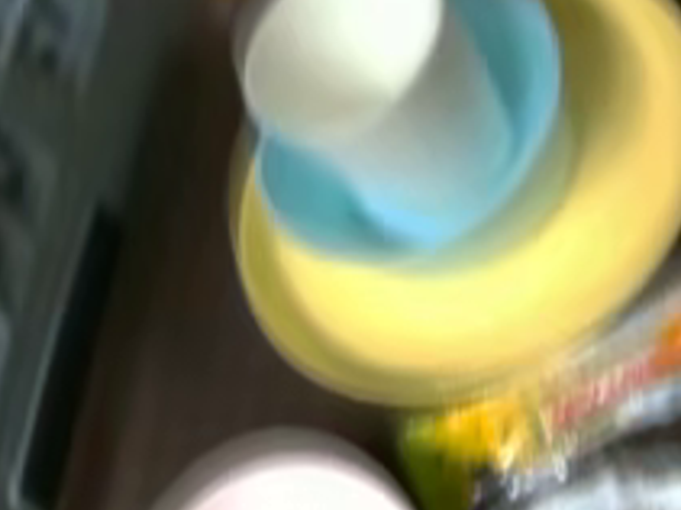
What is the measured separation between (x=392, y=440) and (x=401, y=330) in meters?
0.041

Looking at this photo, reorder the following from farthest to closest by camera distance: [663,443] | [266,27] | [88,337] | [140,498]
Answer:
[88,337] → [140,498] → [266,27] → [663,443]

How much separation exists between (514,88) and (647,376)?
0.373 ft

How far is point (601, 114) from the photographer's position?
1.273 feet

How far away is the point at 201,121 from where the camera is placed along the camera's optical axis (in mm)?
504

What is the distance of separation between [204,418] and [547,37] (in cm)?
19.7

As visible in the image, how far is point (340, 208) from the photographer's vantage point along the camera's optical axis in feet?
1.315

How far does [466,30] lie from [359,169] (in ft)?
0.185

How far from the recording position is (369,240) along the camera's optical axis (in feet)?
1.279

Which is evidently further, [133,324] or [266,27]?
[133,324]

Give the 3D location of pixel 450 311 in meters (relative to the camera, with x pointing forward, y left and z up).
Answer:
(0.383, -0.038, -0.020)

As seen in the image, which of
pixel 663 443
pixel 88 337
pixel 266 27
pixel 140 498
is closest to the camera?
pixel 663 443

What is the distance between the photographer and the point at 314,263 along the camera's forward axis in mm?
420

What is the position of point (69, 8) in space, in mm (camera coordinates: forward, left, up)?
(484, 128, 116)

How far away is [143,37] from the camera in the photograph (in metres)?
0.524

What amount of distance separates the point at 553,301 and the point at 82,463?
21.5 cm

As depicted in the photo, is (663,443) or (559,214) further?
(559,214)

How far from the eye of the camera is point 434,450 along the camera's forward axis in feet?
1.165

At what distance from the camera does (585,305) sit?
1.169 ft

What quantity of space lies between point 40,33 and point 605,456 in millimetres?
302

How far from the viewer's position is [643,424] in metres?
0.326

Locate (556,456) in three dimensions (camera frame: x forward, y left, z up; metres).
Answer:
(0.332, -0.066, -0.062)
